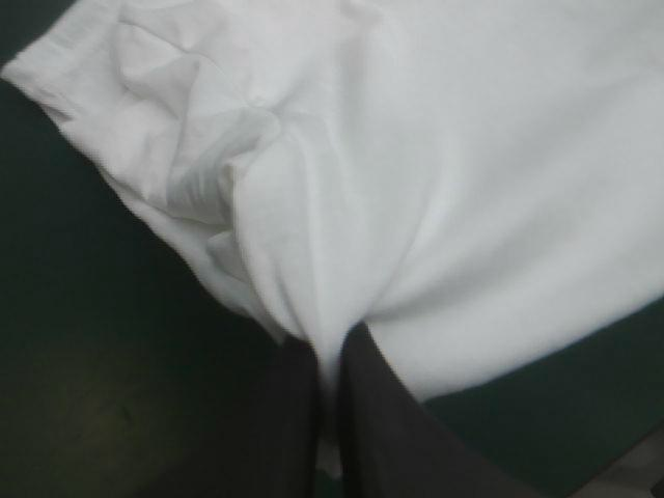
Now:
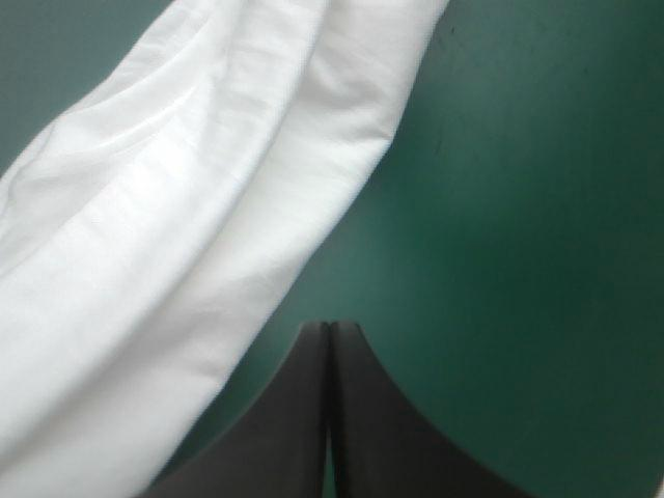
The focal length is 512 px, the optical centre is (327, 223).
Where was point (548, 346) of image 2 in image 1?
out of view
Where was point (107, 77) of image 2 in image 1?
out of view
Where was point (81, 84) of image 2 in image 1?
out of view
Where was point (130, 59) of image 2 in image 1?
out of view
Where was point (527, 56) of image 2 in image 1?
out of view
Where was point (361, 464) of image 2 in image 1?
on the gripper
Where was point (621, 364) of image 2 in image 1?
out of view
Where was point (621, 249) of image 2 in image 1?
out of view
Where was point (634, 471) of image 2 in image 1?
out of view
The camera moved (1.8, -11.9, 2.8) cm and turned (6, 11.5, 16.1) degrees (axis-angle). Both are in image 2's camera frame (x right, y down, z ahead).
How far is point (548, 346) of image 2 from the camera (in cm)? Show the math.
In image 1: out of view, so can't triangulate
Depth: about 29.9 cm
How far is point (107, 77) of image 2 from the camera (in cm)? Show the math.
In image 1: out of view, so can't triangulate
Depth: about 26.4 cm
